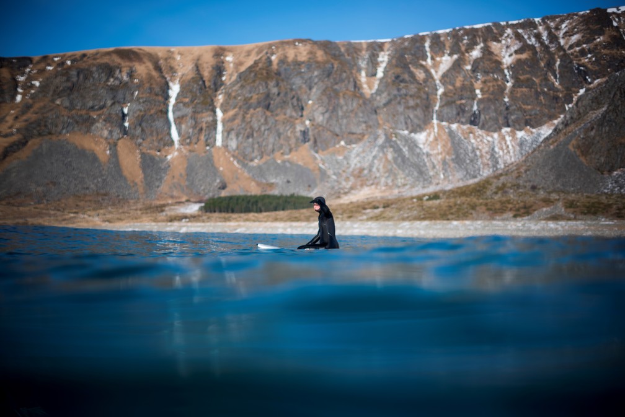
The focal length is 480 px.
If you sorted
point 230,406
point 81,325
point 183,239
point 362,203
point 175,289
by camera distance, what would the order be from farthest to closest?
point 362,203
point 183,239
point 175,289
point 81,325
point 230,406

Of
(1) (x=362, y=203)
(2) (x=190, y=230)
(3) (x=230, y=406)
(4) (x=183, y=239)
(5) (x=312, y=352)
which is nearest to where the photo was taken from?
(3) (x=230, y=406)

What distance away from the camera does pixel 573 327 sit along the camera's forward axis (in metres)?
7.68

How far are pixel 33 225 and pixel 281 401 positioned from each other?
86.3 metres

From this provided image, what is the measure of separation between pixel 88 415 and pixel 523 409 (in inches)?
177

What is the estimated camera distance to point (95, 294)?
423 inches

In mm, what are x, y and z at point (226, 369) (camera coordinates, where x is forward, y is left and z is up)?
(6062, 1084, -2021)

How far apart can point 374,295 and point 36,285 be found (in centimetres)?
805

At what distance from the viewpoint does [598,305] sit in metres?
9.14

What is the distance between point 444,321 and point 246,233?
1517 inches

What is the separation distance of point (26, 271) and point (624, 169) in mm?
63610

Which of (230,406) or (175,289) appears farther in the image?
(175,289)

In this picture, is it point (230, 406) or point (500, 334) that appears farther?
point (500, 334)

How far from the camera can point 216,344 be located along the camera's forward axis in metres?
7.01

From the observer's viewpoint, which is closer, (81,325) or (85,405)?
(85,405)

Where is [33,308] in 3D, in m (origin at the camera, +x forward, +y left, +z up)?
(9.20, 5.31, -1.90)

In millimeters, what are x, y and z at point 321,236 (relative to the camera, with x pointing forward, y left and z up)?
(20469, -381, -1181)

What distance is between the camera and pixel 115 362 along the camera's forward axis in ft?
20.8

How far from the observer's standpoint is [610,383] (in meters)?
5.52

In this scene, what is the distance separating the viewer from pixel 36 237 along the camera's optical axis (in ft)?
110

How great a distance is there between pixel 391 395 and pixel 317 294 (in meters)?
5.45

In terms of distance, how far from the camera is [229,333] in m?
7.59

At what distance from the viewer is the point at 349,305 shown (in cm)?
960
